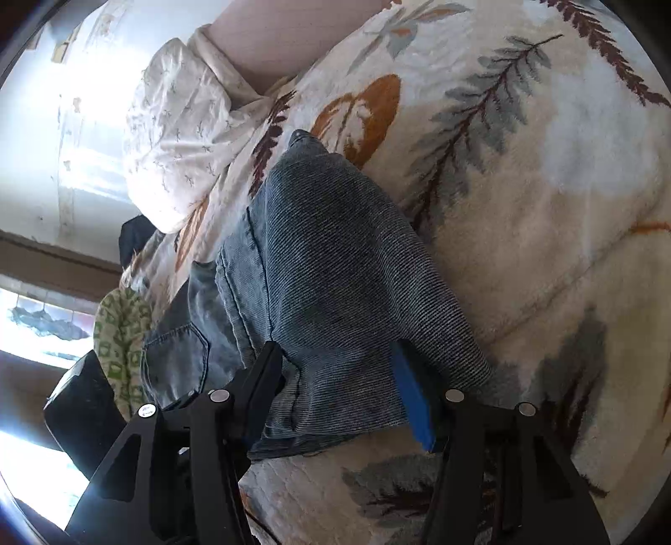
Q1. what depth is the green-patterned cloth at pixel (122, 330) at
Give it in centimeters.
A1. About 49.6 cm.

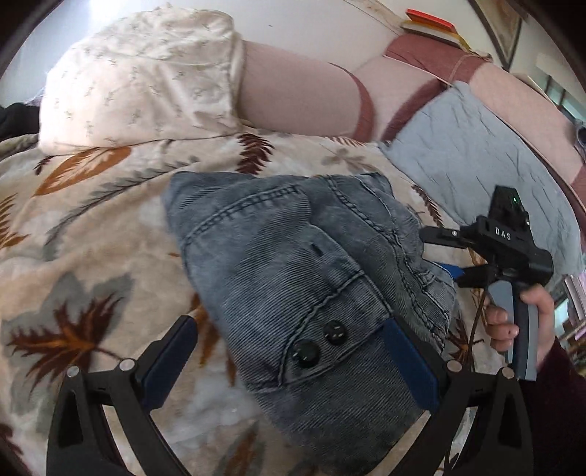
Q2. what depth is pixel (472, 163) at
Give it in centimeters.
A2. About 38.9 cm.

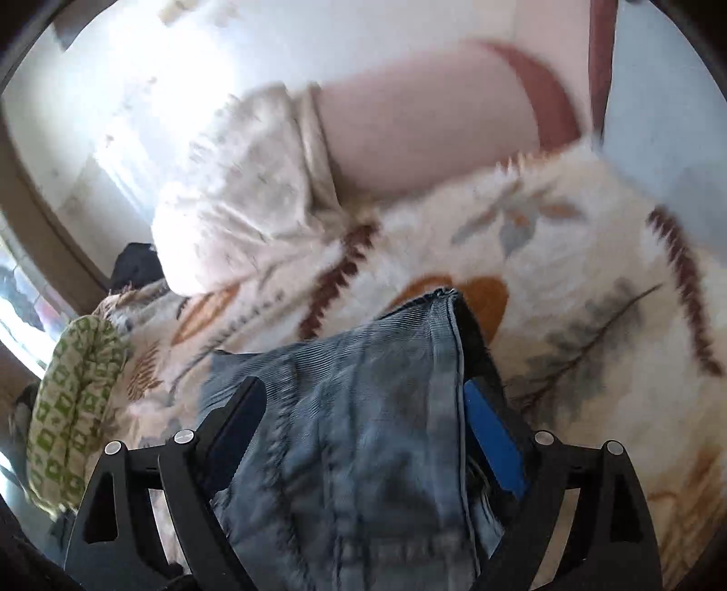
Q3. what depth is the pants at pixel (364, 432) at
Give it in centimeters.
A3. About 11.9 cm.

